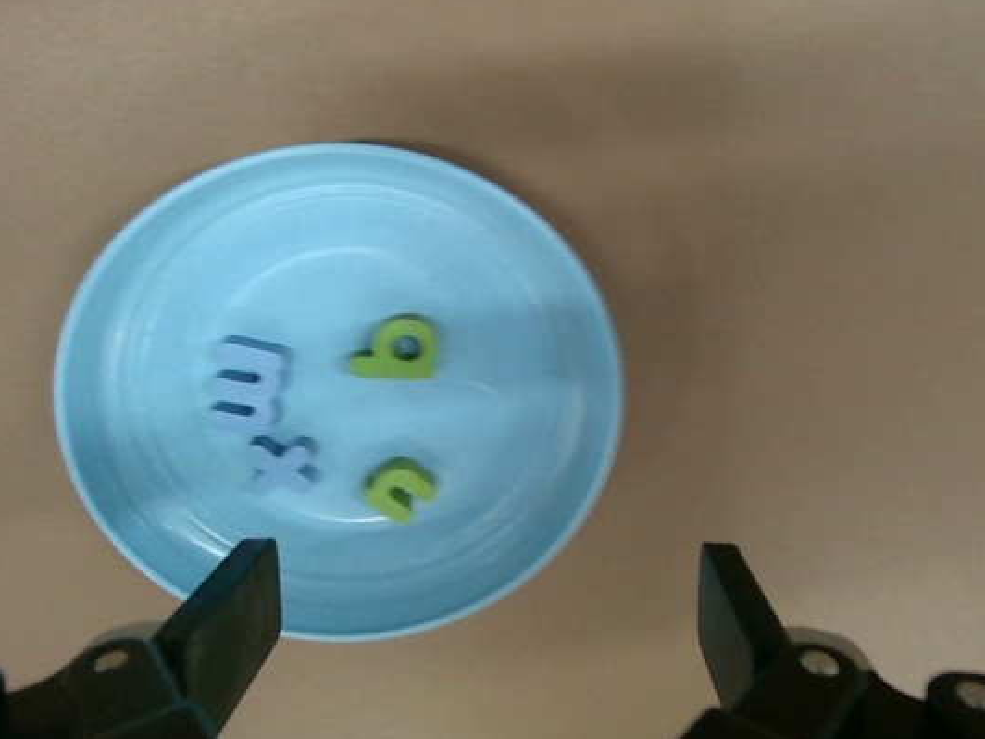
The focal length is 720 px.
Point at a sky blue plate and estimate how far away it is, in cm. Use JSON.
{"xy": [141, 286], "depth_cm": 24.8}
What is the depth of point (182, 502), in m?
0.279
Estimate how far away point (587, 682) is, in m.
0.356
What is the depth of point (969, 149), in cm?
29.6
